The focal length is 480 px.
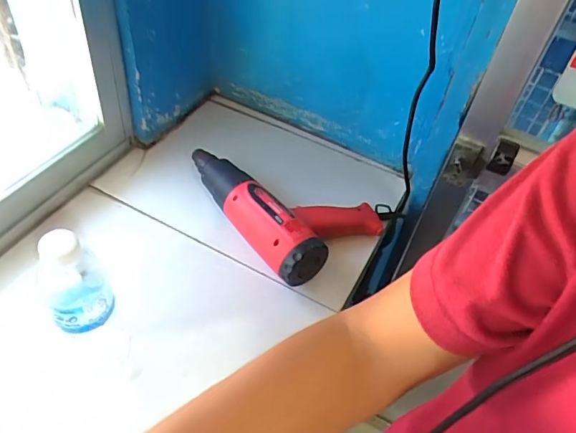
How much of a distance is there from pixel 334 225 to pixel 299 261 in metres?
0.12

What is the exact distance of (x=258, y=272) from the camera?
2.122 ft

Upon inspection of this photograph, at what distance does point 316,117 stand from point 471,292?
612mm

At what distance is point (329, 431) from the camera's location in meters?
0.29

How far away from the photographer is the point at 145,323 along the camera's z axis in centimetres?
56.9

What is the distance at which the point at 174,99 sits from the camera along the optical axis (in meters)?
0.81

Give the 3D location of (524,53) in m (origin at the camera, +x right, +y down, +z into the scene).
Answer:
(0.263, -0.181, 0.532)

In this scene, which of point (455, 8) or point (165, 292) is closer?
point (455, 8)

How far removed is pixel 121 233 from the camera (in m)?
0.66

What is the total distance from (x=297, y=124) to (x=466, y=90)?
31.2cm

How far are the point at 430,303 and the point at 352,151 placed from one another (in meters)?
0.57

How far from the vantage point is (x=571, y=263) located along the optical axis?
0.736 ft

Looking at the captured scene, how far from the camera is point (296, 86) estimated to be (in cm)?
78.7

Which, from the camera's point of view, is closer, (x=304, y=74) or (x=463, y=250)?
(x=463, y=250)

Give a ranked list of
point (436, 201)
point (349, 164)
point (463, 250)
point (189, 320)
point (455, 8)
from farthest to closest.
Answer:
1. point (349, 164)
2. point (436, 201)
3. point (189, 320)
4. point (455, 8)
5. point (463, 250)

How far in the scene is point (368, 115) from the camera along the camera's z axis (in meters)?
0.78

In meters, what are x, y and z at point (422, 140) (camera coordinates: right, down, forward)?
(0.205, -0.116, 0.730)

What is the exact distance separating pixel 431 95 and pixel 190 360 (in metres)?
0.46

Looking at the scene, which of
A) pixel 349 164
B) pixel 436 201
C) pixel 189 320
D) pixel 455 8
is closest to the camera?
pixel 455 8

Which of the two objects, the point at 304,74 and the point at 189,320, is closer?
the point at 189,320

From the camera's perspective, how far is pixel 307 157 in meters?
0.87

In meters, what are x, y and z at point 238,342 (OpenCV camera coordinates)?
(-0.060, 0.152, 0.581)

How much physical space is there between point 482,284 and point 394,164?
566 mm
